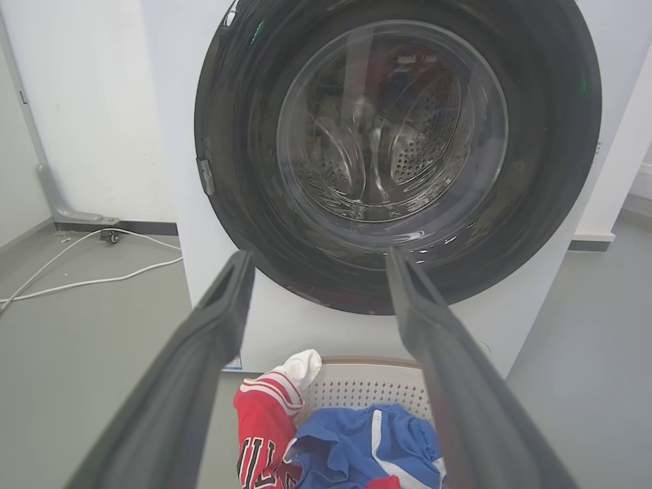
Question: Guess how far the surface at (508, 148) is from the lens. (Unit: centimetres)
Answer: The depth is 41.9 centimetres.

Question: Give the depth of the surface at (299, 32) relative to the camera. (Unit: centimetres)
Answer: I'd estimate 36.2 centimetres.

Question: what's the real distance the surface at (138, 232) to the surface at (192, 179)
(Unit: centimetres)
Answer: 87.5 centimetres

